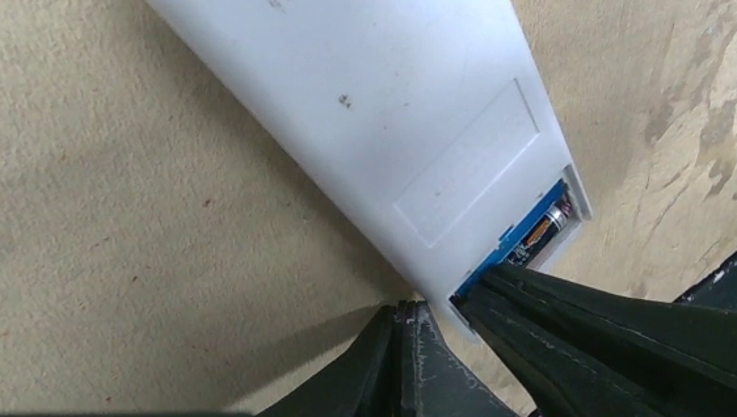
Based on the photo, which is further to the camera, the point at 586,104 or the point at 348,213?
the point at 586,104

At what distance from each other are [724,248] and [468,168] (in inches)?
8.25

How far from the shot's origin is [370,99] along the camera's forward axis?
103 millimetres

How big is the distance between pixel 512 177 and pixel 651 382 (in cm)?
5.5

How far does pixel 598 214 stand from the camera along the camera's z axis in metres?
0.190

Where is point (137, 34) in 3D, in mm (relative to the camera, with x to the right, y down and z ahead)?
(-38, -28, 97)

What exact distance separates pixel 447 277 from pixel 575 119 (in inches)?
2.64

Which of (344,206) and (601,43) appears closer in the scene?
(344,206)

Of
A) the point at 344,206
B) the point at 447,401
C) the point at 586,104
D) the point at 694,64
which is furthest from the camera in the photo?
the point at 694,64

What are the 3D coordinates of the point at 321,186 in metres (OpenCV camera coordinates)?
(-0.008, -0.004, 0.108)

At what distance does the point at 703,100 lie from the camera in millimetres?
198

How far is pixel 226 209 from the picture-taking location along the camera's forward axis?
117 mm

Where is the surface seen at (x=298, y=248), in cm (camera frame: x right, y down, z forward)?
(-1.5, 0.9, 13.0)

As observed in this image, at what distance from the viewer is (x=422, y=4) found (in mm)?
101

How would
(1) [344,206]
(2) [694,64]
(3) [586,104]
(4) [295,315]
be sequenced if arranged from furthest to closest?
(2) [694,64], (3) [586,104], (4) [295,315], (1) [344,206]

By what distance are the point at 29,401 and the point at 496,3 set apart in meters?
0.117

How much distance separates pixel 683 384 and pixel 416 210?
0.061 meters

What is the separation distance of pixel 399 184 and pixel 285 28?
39 millimetres

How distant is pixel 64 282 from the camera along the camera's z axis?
10.7cm

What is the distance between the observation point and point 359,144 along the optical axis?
0.347 feet

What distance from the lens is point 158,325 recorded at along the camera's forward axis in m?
0.120

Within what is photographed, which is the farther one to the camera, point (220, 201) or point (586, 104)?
point (586, 104)

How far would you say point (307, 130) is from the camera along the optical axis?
99mm
